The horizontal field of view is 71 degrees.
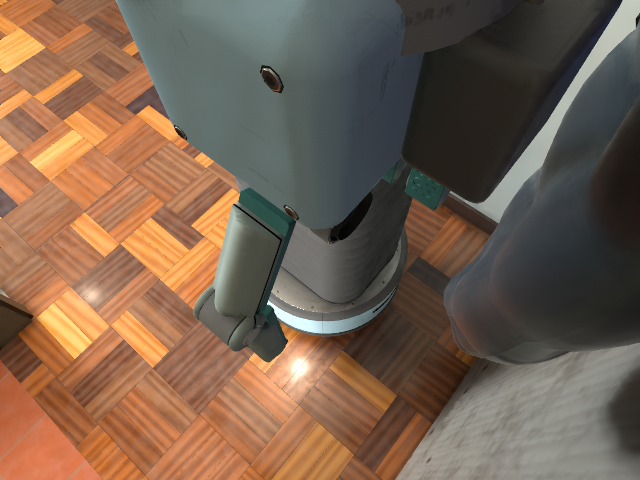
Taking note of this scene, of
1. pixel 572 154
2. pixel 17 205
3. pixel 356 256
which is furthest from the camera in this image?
pixel 17 205

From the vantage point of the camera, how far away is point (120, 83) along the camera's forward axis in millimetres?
1999

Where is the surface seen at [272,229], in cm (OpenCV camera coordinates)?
(-1.3, -0.3, 12.2)

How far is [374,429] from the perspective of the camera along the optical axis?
1352 mm

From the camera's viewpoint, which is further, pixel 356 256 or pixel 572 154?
pixel 356 256

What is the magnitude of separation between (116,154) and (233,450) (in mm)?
1232

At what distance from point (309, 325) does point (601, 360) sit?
2.926ft

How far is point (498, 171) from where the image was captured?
84 mm

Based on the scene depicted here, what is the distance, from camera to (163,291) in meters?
1.56

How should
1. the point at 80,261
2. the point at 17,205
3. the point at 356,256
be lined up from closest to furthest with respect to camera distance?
the point at 356,256 < the point at 80,261 < the point at 17,205

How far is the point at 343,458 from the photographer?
4.327 feet

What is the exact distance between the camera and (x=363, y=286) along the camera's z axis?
125.7cm

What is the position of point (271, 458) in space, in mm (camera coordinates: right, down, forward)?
(-143, 644, 1322)

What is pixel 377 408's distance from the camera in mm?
1379

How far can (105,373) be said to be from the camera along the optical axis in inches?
56.60

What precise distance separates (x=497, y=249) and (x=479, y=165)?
152 millimetres

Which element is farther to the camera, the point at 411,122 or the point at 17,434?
the point at 17,434

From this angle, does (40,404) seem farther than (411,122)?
Yes

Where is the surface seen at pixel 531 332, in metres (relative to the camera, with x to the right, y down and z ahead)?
(0.079, 0.035, 0.168)

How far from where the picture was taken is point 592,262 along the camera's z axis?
117mm

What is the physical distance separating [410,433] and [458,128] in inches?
55.97

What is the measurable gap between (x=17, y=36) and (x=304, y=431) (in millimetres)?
2235

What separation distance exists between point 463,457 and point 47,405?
1.27m
